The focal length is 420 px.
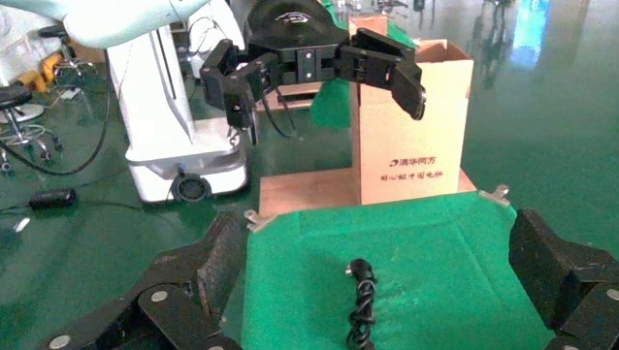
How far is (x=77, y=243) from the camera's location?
7.218 ft

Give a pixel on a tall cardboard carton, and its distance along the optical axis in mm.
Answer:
(412, 130), 1535 mm

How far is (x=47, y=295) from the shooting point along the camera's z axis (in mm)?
1903

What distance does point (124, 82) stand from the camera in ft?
6.922

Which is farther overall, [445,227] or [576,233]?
[576,233]

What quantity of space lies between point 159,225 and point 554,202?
1983mm

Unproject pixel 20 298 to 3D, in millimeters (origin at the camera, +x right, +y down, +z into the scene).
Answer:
(-1235, 534, 1905)

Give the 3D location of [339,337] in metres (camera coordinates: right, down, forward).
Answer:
(0.048, 0.263, 0.665)

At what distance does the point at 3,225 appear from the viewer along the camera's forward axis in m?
2.413

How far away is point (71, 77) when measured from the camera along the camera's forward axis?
4.270 metres

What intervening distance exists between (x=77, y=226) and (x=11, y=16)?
2629 millimetres

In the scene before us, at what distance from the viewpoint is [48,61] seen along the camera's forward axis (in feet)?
13.858

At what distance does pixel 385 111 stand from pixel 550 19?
381.9 centimetres

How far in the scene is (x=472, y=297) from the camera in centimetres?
70.6

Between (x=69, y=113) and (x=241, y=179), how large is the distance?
2.135 meters

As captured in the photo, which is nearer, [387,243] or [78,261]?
[387,243]

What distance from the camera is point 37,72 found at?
4156mm

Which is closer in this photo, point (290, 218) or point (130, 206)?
point (290, 218)

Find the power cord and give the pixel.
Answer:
(361, 309)
